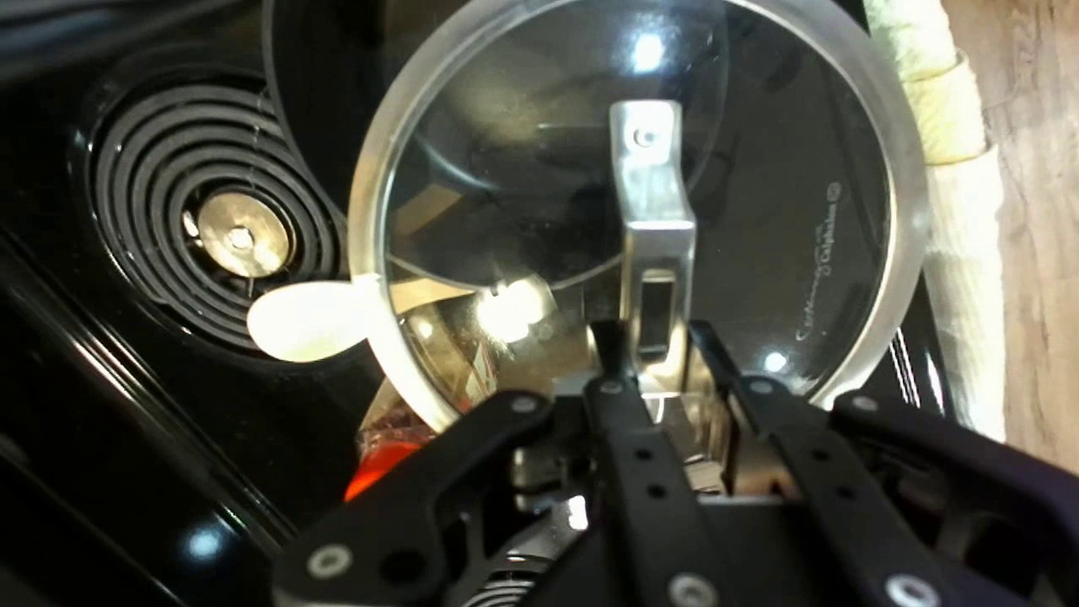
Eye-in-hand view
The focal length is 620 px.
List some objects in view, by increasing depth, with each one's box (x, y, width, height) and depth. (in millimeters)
- black stove coil burner: [92, 83, 252, 267]; 380 mm
- white towel: [866, 0, 140, 441]; 459 mm

